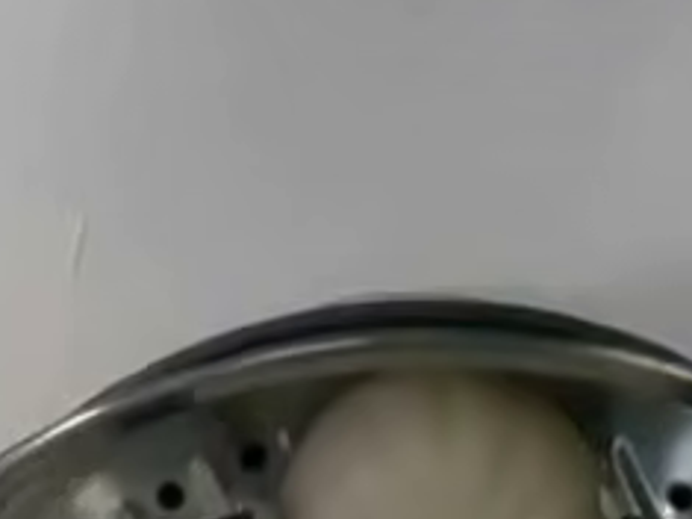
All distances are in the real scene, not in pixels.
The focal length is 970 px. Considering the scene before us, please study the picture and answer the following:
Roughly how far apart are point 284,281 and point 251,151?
5.2 centimetres

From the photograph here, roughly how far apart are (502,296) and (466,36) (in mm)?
102

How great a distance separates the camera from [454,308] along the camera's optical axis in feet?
0.580

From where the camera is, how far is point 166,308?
383mm

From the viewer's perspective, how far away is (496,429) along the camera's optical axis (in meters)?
0.225

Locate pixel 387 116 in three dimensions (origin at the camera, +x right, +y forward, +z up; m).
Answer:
(0.017, 0.381, 0.055)

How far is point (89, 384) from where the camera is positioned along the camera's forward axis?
15.12 inches

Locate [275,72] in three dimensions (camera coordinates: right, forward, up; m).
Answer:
(-0.027, 0.381, 0.072)

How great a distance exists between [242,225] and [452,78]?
0.100 meters

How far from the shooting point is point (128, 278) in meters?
0.383

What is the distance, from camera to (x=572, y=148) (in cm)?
37.9

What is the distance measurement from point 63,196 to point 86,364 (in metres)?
0.066

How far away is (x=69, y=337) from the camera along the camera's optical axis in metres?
0.384

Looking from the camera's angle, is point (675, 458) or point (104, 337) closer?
point (675, 458)

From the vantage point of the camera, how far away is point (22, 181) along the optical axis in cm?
38.3

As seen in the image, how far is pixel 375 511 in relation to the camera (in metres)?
0.222

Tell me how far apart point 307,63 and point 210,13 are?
0.042 meters

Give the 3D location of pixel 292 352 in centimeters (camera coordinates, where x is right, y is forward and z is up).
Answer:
(-1.1, 20.3, -2.0)

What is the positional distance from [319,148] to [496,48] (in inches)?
3.13

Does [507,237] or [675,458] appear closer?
[675,458]
